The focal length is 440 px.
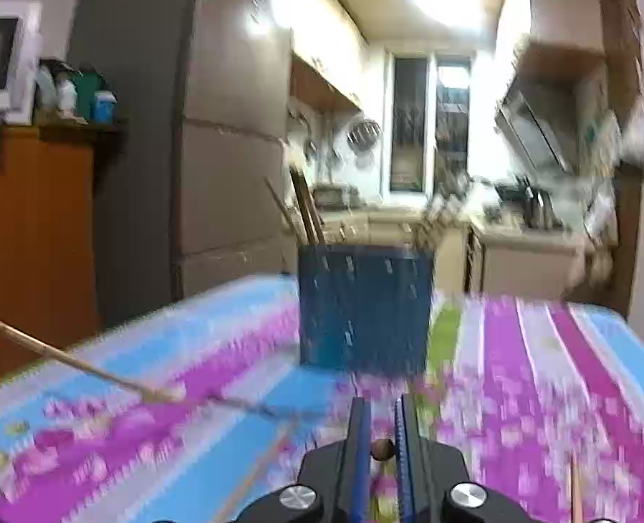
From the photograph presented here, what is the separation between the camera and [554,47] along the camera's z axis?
5.270ft

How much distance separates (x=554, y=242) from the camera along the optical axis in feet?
5.487

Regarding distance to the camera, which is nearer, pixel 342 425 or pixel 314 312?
pixel 342 425

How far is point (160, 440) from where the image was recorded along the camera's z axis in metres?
0.337

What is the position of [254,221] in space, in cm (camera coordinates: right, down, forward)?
(-21.9, -13.2, 141.2)

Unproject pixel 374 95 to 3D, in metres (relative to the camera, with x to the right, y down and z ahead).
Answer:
(0.421, -1.466, 3.663)

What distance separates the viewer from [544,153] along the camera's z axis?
245.5 cm

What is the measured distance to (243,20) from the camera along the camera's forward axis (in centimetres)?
119.8

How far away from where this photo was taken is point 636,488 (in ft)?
0.771

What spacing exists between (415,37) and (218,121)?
113.63 inches

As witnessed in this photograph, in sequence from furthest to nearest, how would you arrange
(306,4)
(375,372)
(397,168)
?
(397,168)
(306,4)
(375,372)

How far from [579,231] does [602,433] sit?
216.5 centimetres

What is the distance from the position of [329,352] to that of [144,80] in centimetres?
100.7

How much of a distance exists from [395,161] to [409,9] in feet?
4.519

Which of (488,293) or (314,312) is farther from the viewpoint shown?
(488,293)

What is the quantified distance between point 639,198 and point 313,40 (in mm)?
1934

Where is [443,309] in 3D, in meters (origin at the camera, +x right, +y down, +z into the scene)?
(0.211, 0.082, 0.742)

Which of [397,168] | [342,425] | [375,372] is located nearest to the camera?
[342,425]

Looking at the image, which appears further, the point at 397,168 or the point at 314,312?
the point at 397,168

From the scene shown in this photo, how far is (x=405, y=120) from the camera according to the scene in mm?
3708

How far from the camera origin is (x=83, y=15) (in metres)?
1.194

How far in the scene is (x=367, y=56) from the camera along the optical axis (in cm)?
358.5

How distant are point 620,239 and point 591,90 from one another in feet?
3.084
